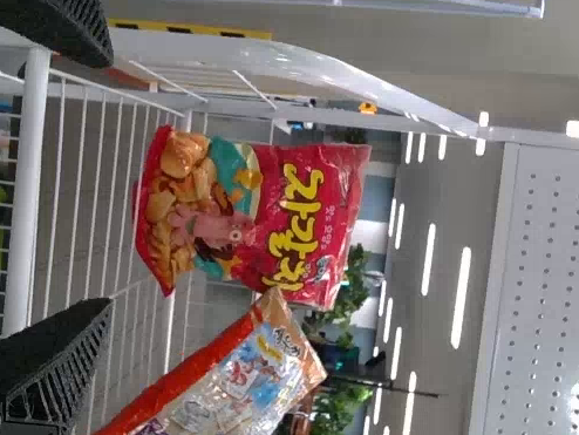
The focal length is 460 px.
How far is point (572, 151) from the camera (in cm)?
46.7
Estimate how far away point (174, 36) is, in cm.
24.2
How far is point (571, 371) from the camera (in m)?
0.47
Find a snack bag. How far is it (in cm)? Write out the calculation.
Position in the image: (261, 216)
Edges: (139, 208), (352, 229)
Size in the image = sqrt((352 - 139)**2 + (229 - 208)**2) = 214 px
Physical size ~ 20.5 cm
Depth = focal length * physical size / size in the image = 460 * 20.5 / 214 = 44.1 cm
